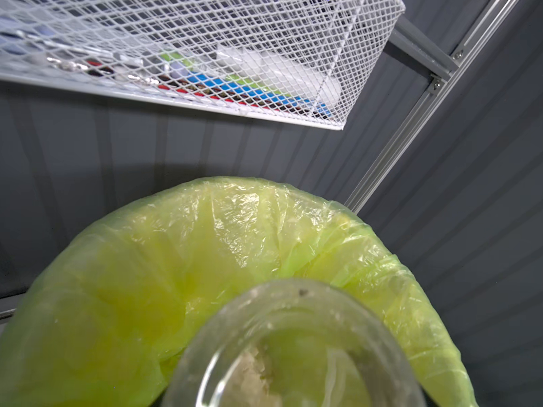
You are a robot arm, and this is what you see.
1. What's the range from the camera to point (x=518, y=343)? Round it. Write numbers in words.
Forty-two centimetres
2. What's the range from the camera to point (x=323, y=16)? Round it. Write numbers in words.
Twenty centimetres
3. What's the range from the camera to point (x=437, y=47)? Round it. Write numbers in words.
Forty-one centimetres
